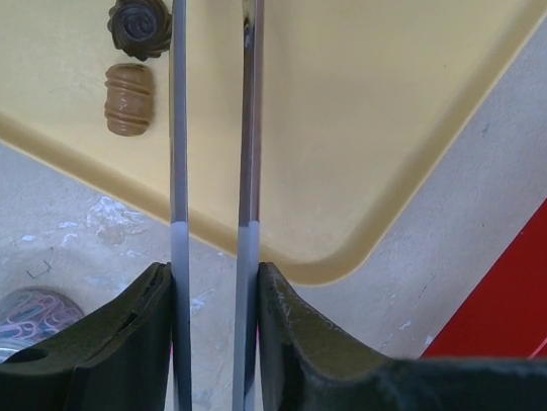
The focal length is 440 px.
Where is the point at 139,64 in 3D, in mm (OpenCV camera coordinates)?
(-63, -66, 196)

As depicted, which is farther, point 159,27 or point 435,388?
point 159,27

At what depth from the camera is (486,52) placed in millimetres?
221

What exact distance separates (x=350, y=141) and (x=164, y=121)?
0.095 m

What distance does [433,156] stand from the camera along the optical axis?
23.0cm

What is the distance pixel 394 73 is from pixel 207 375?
0.207m

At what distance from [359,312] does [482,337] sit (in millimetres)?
70

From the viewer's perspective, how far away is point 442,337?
28.5cm

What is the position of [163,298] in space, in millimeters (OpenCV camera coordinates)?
(-27, 23, 105)

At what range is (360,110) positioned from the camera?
0.733 feet

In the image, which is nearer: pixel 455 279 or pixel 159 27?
pixel 159 27

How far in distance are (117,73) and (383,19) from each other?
0.127 metres

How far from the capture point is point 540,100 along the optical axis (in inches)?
9.48

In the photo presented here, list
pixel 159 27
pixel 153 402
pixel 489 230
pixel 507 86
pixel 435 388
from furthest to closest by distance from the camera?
1. pixel 489 230
2. pixel 507 86
3. pixel 159 27
4. pixel 153 402
5. pixel 435 388

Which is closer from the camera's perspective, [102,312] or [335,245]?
[102,312]

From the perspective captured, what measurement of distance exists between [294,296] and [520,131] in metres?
0.196

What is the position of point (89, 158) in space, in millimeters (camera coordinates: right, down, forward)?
(-92, -23, 210)

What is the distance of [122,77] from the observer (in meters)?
0.185

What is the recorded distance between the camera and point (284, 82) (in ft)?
0.695

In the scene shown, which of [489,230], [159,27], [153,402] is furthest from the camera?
[489,230]

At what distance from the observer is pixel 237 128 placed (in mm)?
217

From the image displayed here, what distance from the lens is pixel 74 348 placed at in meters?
0.072

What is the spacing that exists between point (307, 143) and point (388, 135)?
43mm
